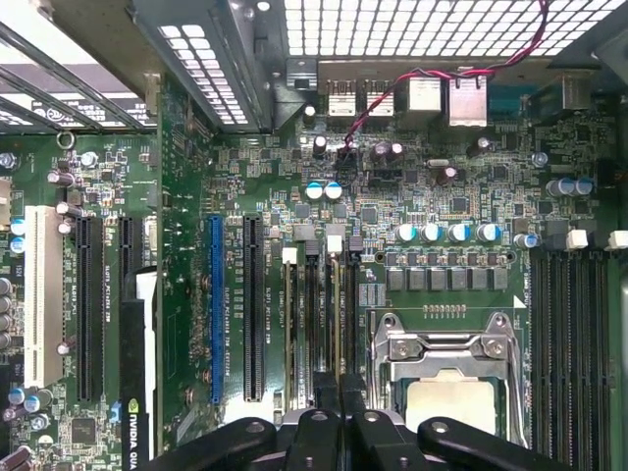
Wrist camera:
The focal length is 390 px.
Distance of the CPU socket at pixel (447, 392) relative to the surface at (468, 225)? 0.084 metres
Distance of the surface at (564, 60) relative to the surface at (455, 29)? 0.059 metres
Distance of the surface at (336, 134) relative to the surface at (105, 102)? 0.104 metres
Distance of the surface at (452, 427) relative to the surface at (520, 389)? 0.126 metres
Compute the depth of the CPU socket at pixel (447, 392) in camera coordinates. 0.188 metres
